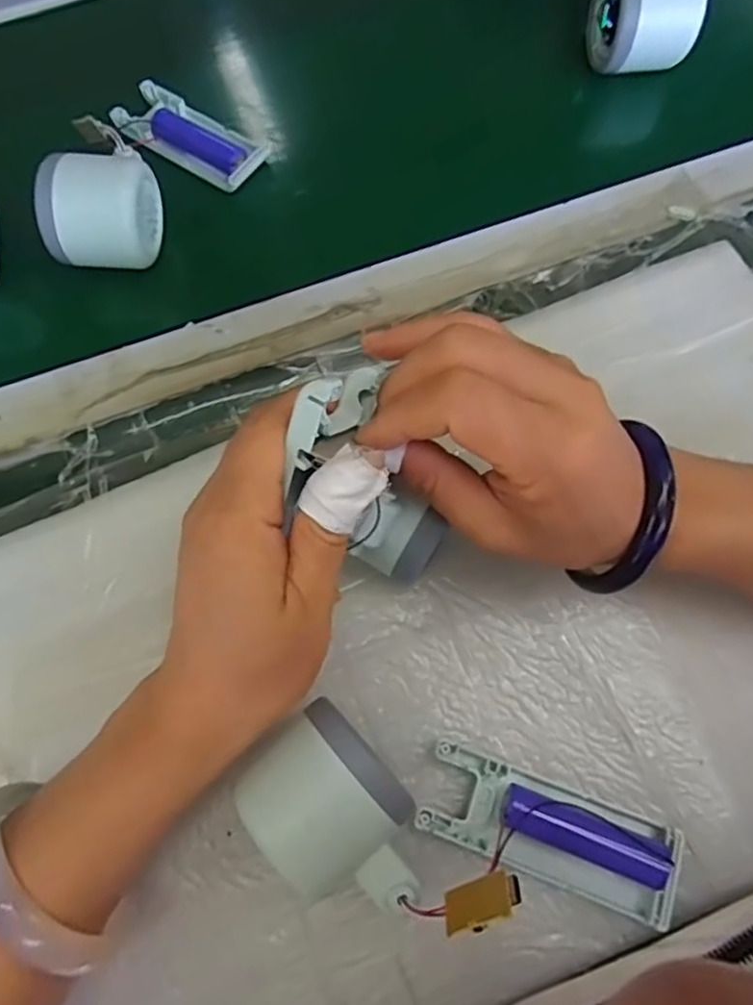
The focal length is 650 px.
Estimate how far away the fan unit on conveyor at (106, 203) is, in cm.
36.1
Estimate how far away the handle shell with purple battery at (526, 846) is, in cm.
27.4
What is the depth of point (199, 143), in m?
0.41
